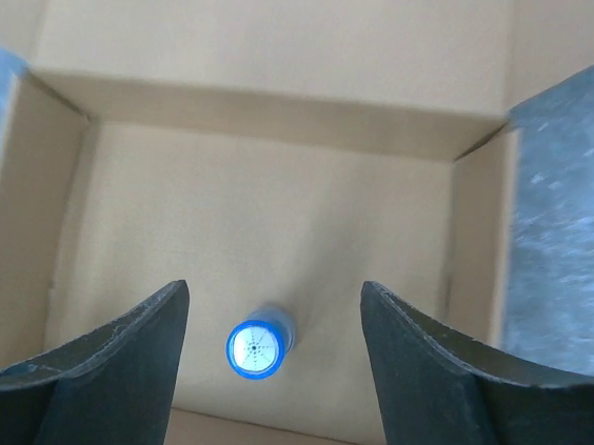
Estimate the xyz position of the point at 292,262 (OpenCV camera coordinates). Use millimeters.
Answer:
(-3, 25, 256)

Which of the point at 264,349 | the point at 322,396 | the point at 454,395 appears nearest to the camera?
the point at 454,395

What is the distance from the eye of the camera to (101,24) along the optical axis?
22.3 cm

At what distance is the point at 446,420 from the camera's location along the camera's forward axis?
0.076 metres

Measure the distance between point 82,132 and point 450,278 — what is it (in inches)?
10.11

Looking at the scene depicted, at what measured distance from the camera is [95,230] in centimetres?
26.7

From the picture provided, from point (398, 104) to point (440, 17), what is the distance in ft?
0.168

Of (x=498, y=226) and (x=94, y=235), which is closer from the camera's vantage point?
(x=498, y=226)

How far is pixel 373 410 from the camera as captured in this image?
9.59 inches

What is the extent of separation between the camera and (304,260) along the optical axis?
0.840 ft

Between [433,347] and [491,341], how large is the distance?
0.119 m

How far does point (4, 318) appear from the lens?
226mm

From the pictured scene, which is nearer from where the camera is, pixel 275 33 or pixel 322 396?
pixel 275 33

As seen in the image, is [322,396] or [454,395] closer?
[454,395]

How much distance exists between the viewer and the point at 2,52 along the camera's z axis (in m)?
0.287

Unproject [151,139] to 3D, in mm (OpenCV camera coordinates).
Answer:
(-98, -56, 272)

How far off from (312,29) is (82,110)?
0.522 feet

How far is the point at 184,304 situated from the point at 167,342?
25 mm

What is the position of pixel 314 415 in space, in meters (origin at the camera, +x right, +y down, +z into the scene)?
(0.010, 0.116, 0.245)

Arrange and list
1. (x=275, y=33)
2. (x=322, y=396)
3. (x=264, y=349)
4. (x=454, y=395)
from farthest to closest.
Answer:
(x=322, y=396)
(x=275, y=33)
(x=264, y=349)
(x=454, y=395)

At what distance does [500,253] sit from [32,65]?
26.1 centimetres

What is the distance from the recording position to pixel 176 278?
0.259 m

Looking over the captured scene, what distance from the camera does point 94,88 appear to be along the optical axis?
23.4 cm
